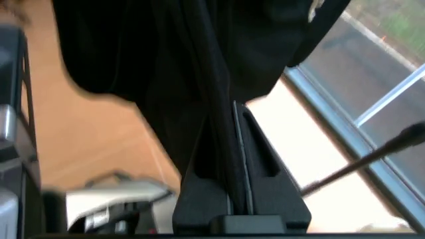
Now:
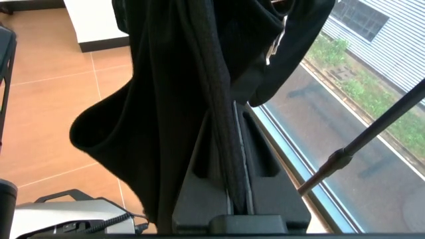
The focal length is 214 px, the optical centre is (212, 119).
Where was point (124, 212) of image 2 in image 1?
[163, 190]
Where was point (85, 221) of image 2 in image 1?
[132, 200]
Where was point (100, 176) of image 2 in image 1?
[137, 153]
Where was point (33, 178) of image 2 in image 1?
[78, 160]
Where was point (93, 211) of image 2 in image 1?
[138, 190]
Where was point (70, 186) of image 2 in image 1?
[112, 165]
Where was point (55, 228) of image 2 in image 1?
[107, 209]
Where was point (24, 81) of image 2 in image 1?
[49, 66]
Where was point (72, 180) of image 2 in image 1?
[113, 158]
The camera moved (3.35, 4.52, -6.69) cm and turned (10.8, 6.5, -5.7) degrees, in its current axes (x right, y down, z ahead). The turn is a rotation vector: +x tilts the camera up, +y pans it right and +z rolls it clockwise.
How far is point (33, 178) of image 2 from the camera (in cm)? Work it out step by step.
Same point in image 1: (78, 160)
Lens distortion: too large to triangulate
Depth: about 107.4 cm
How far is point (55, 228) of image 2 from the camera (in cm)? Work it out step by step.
Same point in image 1: (107, 209)
Lens distortion: too large to triangulate
Depth: about 76.2 cm
